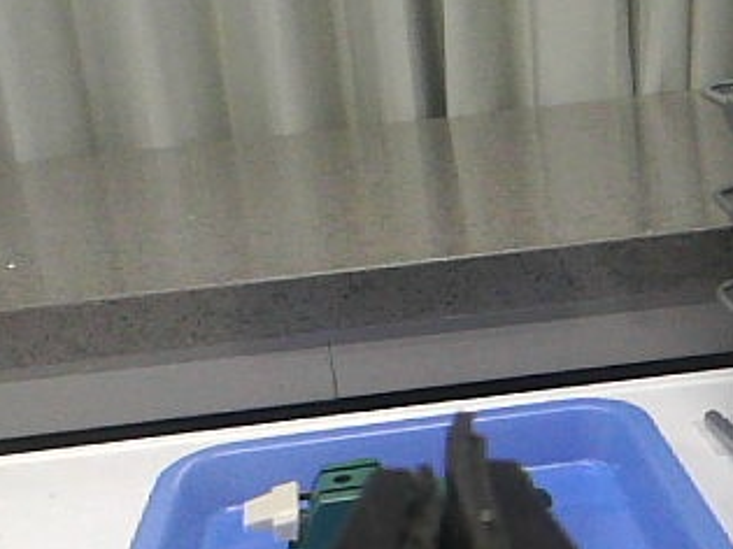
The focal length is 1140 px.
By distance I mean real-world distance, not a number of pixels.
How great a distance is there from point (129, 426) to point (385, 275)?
19.9cm

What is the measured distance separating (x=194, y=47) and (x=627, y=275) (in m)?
0.773

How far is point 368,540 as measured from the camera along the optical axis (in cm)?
9.9

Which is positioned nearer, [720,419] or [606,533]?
[606,533]

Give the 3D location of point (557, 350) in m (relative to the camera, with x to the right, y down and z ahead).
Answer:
(0.126, 0.050, 0.746)

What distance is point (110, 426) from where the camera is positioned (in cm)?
76.5

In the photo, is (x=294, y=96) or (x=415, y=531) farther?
(x=294, y=96)

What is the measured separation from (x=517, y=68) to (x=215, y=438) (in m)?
0.754

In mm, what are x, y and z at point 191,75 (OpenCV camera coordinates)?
(-204, -233, 1357)

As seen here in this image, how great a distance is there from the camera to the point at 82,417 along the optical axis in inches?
30.05

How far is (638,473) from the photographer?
57.0 cm

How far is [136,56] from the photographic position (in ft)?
4.349

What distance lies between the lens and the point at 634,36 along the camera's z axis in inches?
52.23

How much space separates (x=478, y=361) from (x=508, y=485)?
2.119 feet

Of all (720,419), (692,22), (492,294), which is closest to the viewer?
(720,419)

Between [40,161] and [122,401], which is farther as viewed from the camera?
[40,161]

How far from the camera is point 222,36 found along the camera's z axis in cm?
134.9

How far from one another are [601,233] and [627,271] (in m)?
0.032

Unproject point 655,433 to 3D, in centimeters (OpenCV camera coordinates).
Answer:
(15.0, 8.3, 58.7)

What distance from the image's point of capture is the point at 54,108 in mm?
1369

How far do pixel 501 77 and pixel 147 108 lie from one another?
0.415m

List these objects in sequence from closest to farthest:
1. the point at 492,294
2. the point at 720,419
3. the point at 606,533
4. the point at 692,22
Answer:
1. the point at 606,533
2. the point at 720,419
3. the point at 492,294
4. the point at 692,22

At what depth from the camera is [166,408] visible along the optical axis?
0.761 m
